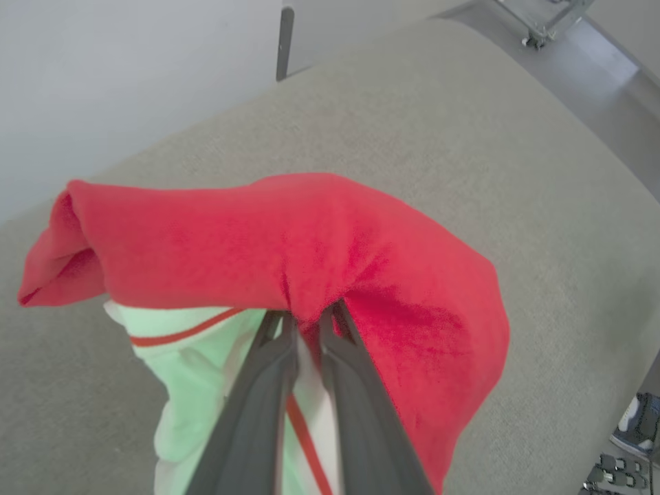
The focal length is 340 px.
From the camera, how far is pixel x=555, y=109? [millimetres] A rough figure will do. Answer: Around 465 millimetres
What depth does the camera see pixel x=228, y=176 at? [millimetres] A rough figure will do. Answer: Around 305 millimetres
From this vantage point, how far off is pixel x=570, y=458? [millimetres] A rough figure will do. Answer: Around 299 millimetres
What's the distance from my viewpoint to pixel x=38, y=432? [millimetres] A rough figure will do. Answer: Around 208 millimetres
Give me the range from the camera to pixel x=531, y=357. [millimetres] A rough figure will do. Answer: Around 309 millimetres
